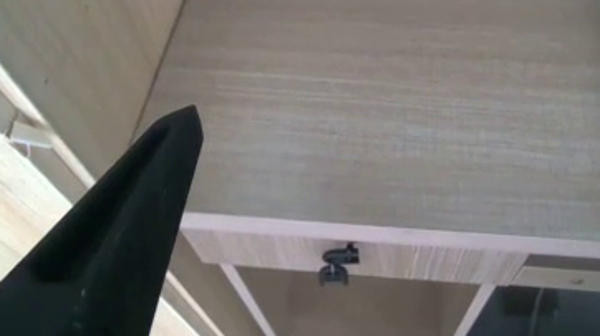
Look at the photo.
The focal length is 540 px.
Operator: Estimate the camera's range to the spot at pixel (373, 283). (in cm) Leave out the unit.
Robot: 92.6
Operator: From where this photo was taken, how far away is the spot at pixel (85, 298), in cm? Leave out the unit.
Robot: 8.2
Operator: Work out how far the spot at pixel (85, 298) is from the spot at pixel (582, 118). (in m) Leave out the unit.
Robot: 0.406
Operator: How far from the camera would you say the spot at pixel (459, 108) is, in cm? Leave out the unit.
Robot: 41.2
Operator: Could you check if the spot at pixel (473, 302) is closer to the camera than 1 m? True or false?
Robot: true
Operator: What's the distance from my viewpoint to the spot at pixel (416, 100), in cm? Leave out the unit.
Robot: 41.9
